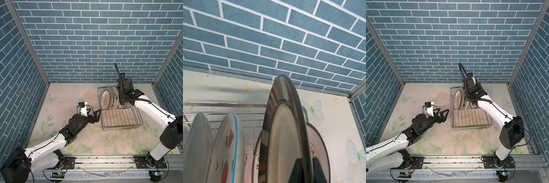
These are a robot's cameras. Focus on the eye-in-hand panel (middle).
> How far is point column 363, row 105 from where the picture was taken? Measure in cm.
About 49.5 cm from the camera.
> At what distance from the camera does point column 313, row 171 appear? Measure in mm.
69 mm from the camera.
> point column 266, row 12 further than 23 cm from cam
yes
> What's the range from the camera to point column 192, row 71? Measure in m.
About 0.459 m.
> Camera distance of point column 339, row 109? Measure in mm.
I'd say 473 mm.
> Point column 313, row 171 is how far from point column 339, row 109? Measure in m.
Roughly 0.486 m in a straight line.
